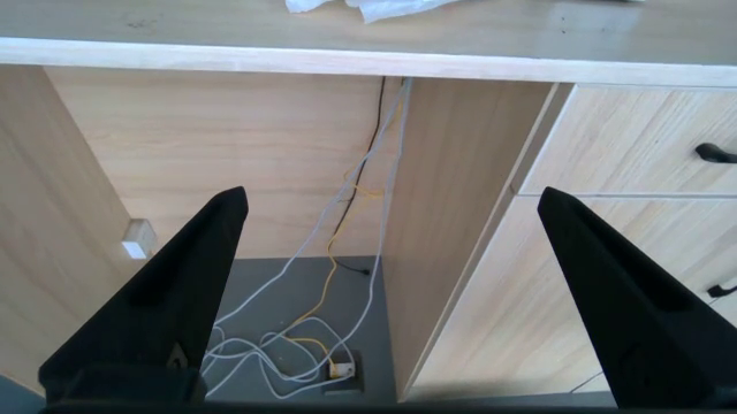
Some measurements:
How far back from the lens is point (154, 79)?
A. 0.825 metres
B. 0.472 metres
A. 0.825 metres
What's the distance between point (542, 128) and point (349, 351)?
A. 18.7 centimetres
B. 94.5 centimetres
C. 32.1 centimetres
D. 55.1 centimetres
B. 94.5 centimetres
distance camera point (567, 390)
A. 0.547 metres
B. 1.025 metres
B. 1.025 metres
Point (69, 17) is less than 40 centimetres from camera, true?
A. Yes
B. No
A. Yes
